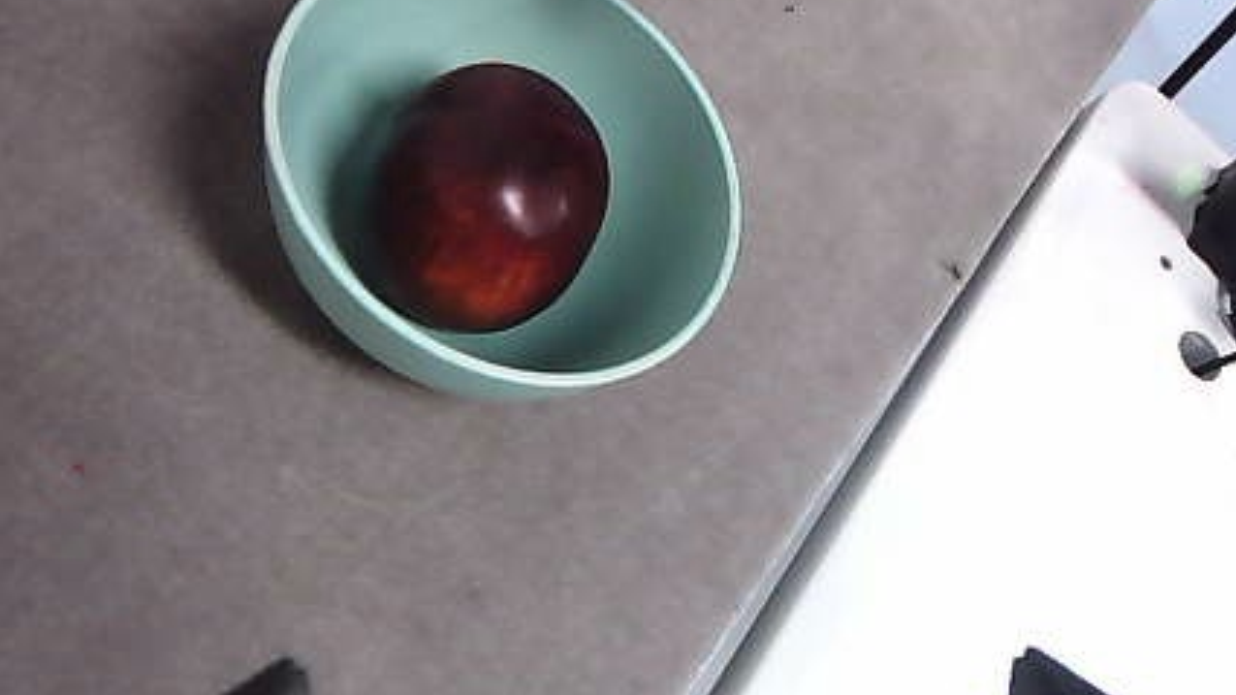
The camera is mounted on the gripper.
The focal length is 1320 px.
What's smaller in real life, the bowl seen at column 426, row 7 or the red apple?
the red apple

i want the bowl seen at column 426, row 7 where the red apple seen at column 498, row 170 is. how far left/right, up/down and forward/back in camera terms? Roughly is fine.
0.02 m to the right / 0.05 m down / 0.03 m back

